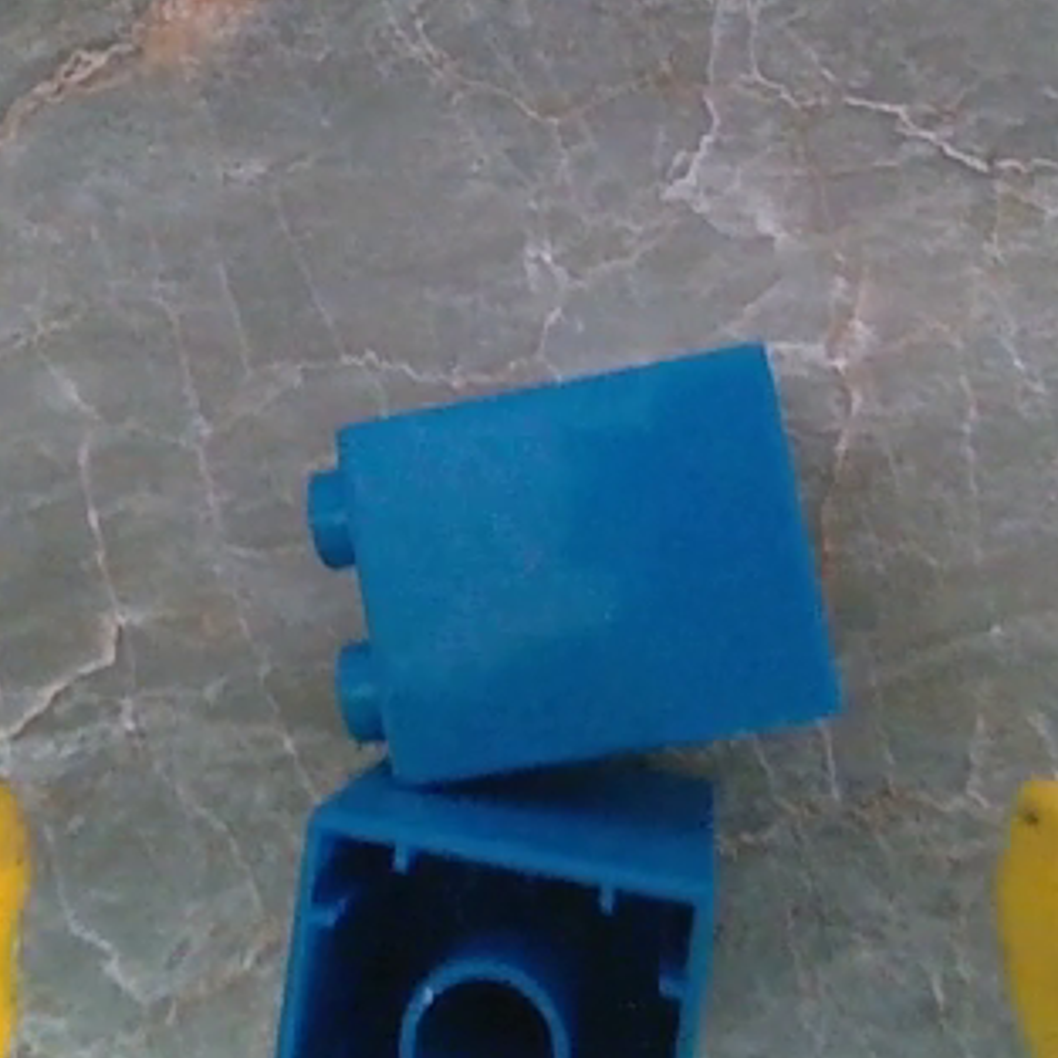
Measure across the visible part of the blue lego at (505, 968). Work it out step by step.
Actual size ~ 3.2 cm
Endpoints: (289, 968), (708, 968)
Size in pixels = 708 - 289 = 419 px
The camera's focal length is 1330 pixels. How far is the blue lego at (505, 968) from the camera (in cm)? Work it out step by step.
Distance from the camera = focal length * actual size / size in pixels = 1330 * 3.2 / 419 = 10.2 cm
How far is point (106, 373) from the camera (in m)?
0.15
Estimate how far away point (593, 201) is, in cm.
14.8
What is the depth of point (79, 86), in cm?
15.9
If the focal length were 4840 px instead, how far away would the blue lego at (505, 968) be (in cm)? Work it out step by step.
Distance from the camera = focal length * actual size / size in pixels = 4840 * 3.2 / 419 = 37.0 cm
